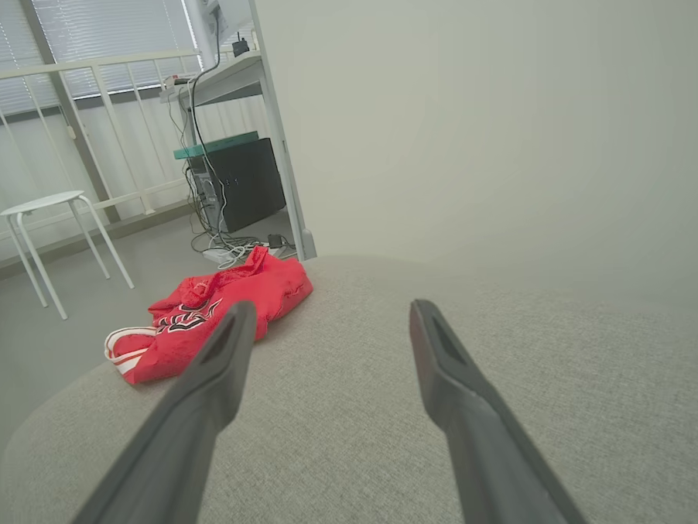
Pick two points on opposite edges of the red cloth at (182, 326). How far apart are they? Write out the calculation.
True span ≈ 22.4 cm
Edge pixels: (109, 359), (305, 272)
Apparent span = √((305 - 109)² + (359 - 272)²) = 214 px
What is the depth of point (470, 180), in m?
0.727
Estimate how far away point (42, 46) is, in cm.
226.8
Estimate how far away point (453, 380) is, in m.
0.080
